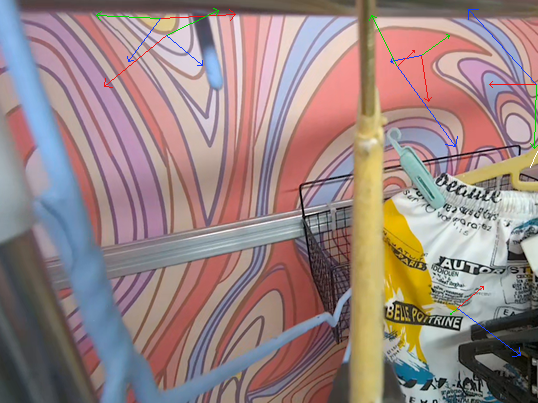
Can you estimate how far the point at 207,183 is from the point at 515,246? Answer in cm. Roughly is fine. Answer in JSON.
{"answer_cm": 38}
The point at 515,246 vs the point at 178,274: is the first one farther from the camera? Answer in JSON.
{"answer": false}
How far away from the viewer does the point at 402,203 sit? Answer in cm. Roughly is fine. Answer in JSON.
{"answer_cm": 32}
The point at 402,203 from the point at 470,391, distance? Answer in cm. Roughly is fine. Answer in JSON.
{"answer_cm": 20}
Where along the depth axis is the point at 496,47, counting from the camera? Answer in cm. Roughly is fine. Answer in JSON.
{"answer_cm": 49}
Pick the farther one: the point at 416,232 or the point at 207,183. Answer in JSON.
{"answer": "point at 207,183"}
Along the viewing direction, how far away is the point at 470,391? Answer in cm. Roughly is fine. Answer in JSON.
{"answer_cm": 33}
